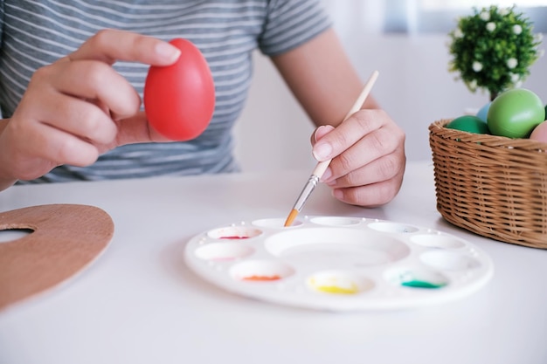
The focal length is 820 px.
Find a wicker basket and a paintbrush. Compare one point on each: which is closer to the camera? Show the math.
Wicker basket: pixel (491, 184), depth ~ 52.1 cm
Paintbrush: pixel (325, 163), depth ~ 57.5 cm
Compare the depths: 52.1 < 57.5
Closer to the camera: wicker basket
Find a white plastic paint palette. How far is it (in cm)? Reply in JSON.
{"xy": [340, 264], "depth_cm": 47.1}
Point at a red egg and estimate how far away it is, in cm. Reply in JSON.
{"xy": [180, 94], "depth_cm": 50.5}
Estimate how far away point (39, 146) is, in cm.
51.6
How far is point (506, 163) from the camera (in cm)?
50.5
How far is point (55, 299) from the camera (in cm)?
44.3
